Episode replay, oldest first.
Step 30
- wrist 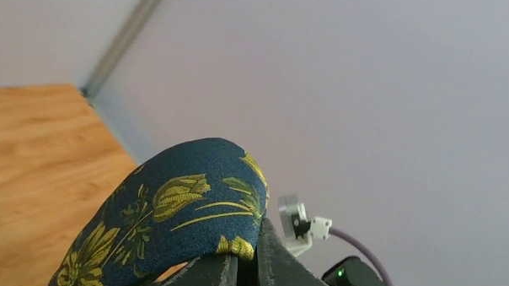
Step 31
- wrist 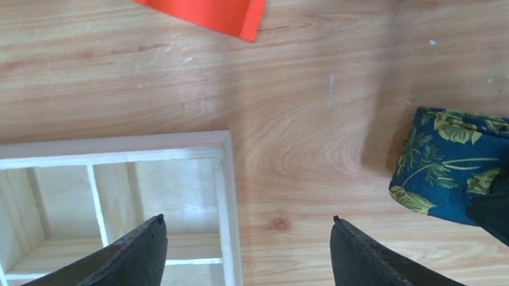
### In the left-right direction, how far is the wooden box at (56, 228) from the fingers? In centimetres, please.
15.1 cm left

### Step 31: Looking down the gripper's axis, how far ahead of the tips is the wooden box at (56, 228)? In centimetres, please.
6.9 cm

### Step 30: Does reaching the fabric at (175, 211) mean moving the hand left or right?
Left

